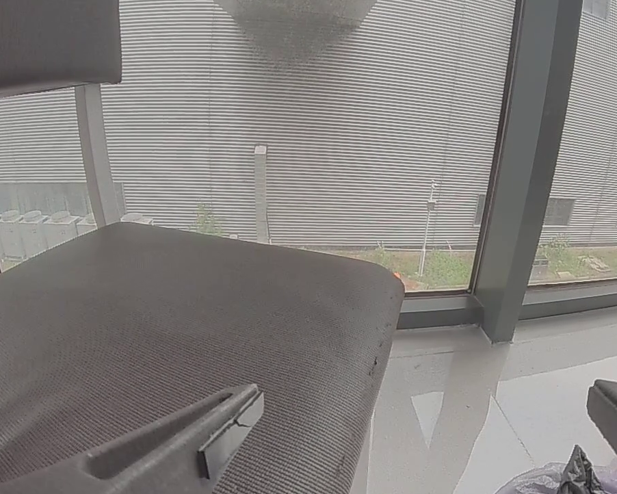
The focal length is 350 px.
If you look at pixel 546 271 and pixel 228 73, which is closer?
pixel 228 73

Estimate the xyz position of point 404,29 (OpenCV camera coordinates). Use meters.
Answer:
(0.185, -0.472, 0.660)

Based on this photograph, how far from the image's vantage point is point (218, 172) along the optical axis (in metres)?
0.822

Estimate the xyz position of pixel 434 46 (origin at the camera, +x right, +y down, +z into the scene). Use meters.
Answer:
(0.259, -0.447, 0.671)

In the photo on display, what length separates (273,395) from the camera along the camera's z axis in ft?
0.660

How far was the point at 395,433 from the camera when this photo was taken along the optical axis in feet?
2.107

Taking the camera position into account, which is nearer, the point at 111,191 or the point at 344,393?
the point at 344,393

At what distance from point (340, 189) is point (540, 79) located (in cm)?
51.7

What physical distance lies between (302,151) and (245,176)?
0.144 meters

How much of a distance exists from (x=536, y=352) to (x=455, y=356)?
232 mm

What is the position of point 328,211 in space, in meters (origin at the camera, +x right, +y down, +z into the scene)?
(0.048, -0.084, 0.860)

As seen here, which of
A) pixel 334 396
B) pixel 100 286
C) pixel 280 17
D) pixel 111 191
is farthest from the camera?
pixel 280 17

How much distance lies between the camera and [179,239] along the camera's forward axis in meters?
0.406

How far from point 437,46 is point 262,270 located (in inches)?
25.70

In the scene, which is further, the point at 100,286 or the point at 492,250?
the point at 492,250

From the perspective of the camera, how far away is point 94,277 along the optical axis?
32.6cm

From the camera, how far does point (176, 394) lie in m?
0.203

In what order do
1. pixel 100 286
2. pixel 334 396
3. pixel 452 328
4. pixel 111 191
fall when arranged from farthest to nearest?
pixel 452 328 > pixel 111 191 > pixel 100 286 > pixel 334 396

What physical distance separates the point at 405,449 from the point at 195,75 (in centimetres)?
86.2

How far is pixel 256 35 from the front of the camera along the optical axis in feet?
2.246

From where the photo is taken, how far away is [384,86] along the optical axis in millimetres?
720

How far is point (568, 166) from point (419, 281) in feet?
1.760

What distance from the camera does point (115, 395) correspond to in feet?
0.657
